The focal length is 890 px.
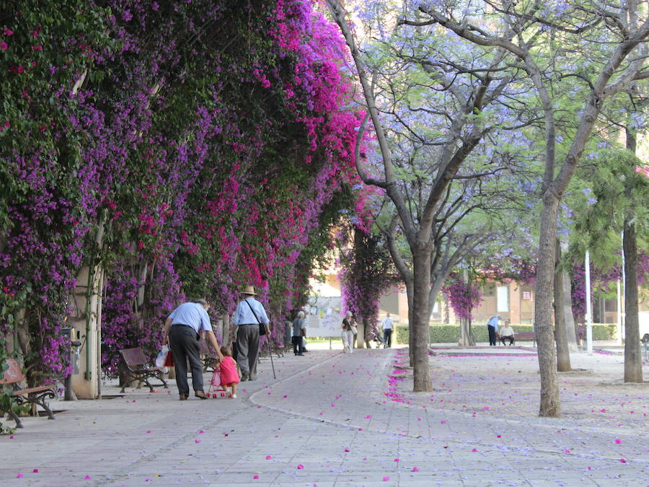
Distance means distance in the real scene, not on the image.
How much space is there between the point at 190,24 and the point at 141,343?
6.06 m

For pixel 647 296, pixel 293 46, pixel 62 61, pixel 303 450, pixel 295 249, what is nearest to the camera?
pixel 303 450

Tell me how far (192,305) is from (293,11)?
19.0 ft

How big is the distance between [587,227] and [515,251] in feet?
55.4

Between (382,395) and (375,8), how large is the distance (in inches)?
242

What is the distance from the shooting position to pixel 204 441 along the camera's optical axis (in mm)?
8859

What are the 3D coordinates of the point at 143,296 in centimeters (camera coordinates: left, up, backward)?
(342, -100, -1686)

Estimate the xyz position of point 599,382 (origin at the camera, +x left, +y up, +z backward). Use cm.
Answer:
(-571, -287, -1845)

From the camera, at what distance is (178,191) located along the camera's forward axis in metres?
16.4

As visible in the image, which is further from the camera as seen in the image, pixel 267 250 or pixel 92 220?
pixel 267 250

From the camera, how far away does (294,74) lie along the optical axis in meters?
18.9

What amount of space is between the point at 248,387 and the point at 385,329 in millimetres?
27440

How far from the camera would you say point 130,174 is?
45.6ft

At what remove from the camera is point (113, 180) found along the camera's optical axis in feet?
43.8

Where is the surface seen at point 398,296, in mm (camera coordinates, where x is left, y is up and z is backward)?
(-6612, -4773, -79562)

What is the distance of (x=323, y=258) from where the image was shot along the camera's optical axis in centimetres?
3406

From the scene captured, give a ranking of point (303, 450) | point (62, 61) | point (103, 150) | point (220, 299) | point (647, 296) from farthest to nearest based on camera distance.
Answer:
1. point (647, 296)
2. point (220, 299)
3. point (103, 150)
4. point (62, 61)
5. point (303, 450)

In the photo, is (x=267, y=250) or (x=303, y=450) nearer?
(x=303, y=450)

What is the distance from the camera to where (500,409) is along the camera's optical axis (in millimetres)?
12836

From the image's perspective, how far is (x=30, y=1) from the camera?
9523mm

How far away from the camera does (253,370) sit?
61.3 ft

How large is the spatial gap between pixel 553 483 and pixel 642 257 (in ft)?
123
